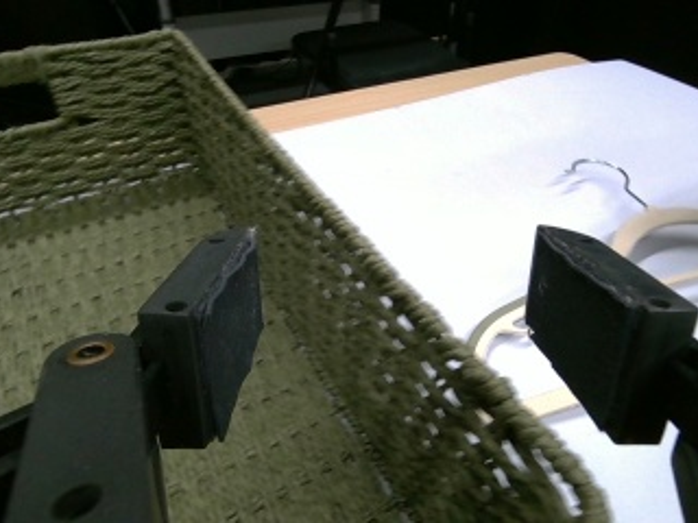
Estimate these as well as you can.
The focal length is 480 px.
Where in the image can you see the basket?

(66, 271)

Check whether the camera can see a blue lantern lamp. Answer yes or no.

No.

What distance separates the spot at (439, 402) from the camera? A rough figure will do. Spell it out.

Six inches.

